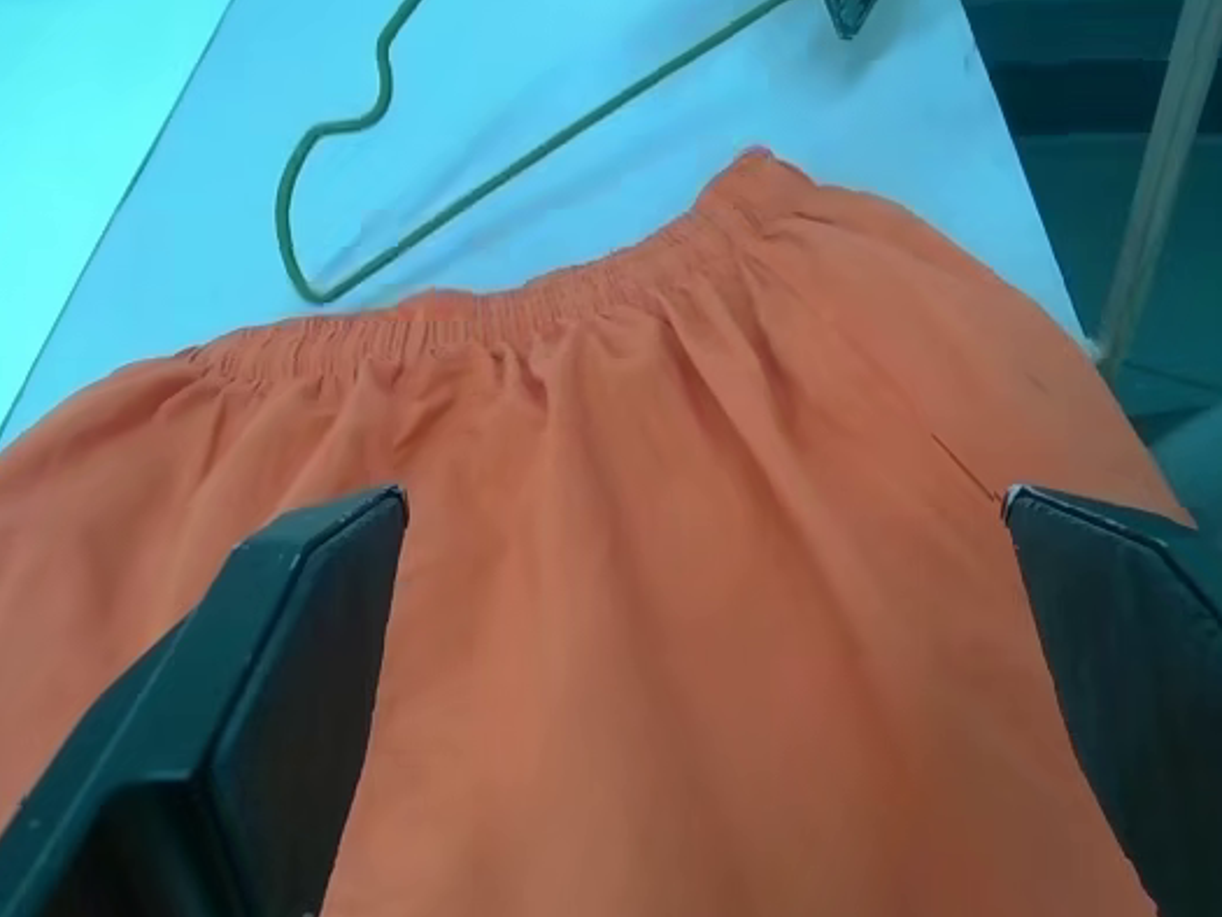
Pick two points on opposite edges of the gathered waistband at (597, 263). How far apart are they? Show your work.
True span ≈ 17.9 cm
Opposite edges: (278, 376), (812, 188)
Span in the image = √((812 − 278)² + (376 − 188)²) = 566 px
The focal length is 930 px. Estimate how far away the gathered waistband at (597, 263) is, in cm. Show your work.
Distance = focal length × true span ÷ span in the image = 930 × 17.9 ÷ 566 = 29.4 cm
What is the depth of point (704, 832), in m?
0.18
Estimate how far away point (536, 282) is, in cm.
30.3
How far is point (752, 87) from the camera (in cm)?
36.8
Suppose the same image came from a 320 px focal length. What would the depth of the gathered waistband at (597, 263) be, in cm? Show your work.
Distance = focal length × true span ÷ span in the image = 320 × 17.9 ÷ 566 = 10.1 cm
